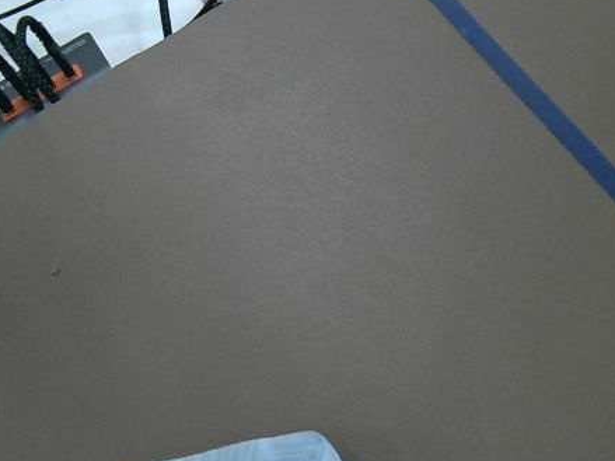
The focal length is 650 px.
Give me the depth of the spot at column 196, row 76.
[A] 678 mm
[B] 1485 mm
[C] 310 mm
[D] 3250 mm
[C]
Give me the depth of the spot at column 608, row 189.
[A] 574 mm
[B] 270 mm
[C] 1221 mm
[B]
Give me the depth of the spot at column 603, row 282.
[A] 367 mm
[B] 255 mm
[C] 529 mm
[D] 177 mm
[B]
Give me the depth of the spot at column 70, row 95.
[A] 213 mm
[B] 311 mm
[B]
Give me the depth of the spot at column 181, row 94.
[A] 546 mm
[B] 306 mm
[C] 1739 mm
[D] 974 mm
[B]
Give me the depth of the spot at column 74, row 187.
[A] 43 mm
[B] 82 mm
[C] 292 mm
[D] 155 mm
[C]
